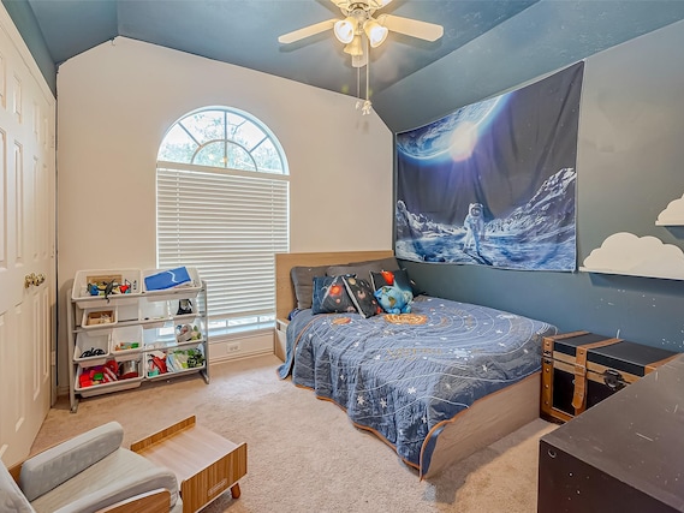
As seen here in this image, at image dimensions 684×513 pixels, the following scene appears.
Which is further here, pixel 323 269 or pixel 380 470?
pixel 323 269

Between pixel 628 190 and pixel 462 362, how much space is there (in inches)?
67.6

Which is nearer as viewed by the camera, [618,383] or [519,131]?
[618,383]

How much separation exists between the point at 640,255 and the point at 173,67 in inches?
153

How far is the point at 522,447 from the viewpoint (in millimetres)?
2059

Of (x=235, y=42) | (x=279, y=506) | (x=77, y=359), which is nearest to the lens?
(x=279, y=506)

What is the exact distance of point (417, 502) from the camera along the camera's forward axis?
63.7 inches

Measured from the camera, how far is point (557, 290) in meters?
2.86

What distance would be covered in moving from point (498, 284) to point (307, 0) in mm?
2803

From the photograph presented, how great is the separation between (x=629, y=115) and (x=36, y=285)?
12.9ft

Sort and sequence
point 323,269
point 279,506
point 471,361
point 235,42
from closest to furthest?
point 279,506 → point 471,361 → point 235,42 → point 323,269

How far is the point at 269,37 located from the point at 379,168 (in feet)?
6.29

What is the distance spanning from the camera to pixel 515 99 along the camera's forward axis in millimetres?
3011

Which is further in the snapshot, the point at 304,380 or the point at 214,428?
the point at 304,380

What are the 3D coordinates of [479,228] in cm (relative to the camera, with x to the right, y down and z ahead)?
(134, -27, 341)

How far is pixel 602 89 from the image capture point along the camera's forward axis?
2507mm

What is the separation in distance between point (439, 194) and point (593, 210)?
1.48 metres

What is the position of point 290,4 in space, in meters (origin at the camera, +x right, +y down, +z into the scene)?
(-0.36, -1.73, 2.38)

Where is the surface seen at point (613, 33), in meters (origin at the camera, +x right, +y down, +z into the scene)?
(1.82, -1.50, 2.35)

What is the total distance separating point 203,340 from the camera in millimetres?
2867

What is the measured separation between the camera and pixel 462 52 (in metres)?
2.97

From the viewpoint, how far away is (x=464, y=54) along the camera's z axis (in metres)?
2.99

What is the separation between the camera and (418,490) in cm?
169
